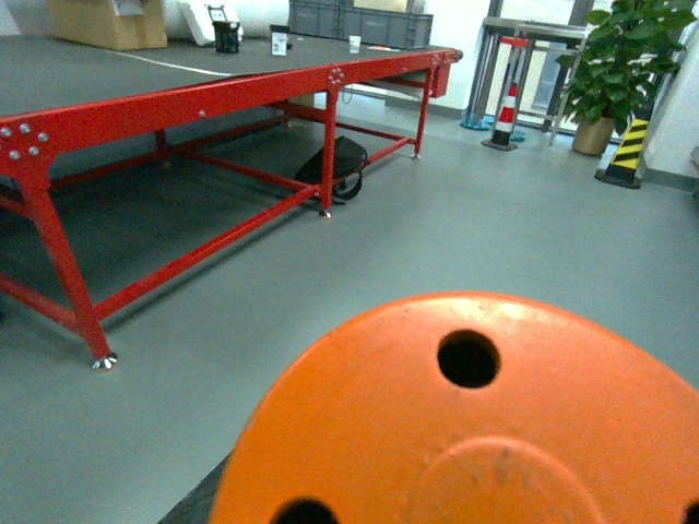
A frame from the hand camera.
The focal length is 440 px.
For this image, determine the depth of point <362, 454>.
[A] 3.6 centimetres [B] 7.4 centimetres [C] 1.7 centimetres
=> [B]
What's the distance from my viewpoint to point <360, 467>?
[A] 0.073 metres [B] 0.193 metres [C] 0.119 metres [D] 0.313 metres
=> [A]
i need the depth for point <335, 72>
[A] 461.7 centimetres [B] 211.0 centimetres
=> [B]
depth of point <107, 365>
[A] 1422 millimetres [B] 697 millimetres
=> [A]
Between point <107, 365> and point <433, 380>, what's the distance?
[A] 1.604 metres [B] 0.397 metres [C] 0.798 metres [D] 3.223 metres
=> [A]
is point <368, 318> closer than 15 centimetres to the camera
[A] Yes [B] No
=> [A]
